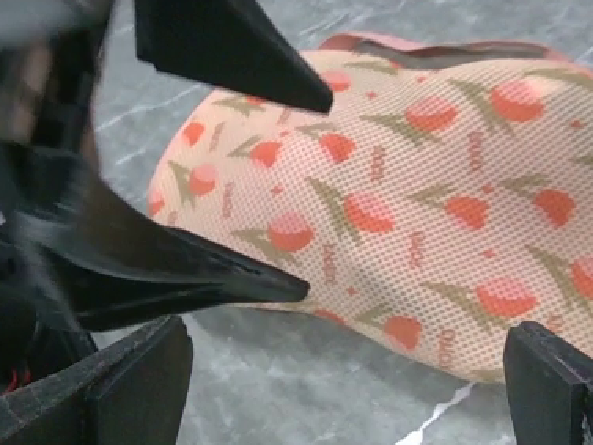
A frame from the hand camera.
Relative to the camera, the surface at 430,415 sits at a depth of 35.3 centimetres.
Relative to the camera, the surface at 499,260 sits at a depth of 33.2 centimetres.
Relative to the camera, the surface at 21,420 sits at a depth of 8.9 centimetres.
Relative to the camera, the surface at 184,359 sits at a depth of 14.6 centimetres.
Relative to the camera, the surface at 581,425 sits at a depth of 8.8 centimetres.
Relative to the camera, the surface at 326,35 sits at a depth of 51.0 centimetres.
